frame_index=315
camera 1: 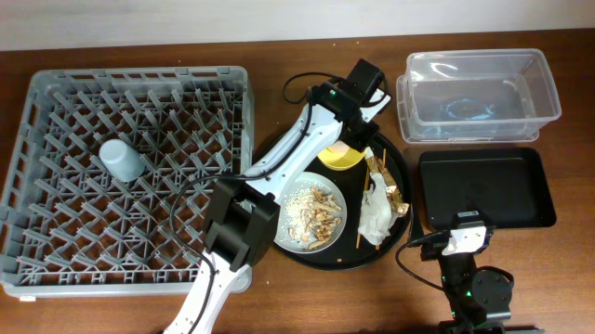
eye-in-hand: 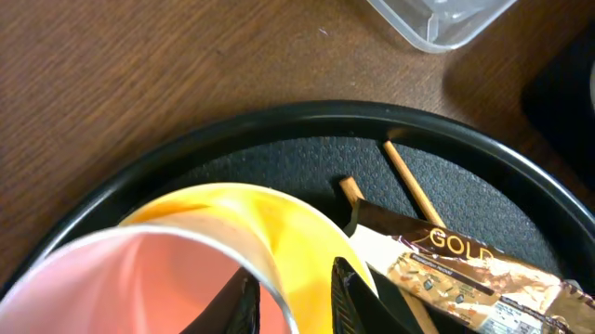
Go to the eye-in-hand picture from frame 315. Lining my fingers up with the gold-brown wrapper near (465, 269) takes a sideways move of 7.6 cm to the right.
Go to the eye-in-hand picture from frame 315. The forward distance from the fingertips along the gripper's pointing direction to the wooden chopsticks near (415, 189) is 7.1 cm.
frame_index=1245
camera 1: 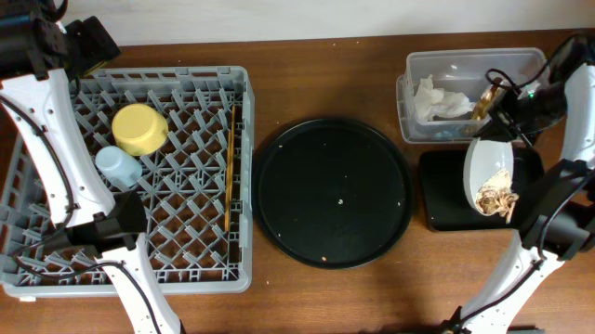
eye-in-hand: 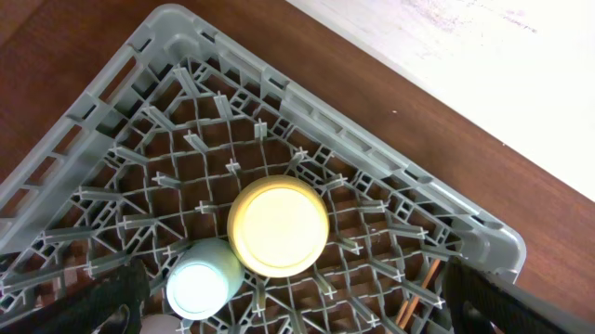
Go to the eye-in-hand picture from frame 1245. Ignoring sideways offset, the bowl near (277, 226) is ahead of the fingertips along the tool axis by 18.3 cm.
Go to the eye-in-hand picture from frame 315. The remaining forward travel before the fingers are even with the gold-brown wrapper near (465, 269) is 3.1 cm.
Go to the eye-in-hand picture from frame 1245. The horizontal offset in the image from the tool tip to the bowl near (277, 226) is 2.1 cm to the left.
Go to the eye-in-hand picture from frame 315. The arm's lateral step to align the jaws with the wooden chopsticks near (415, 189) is 6.4 cm to the right.
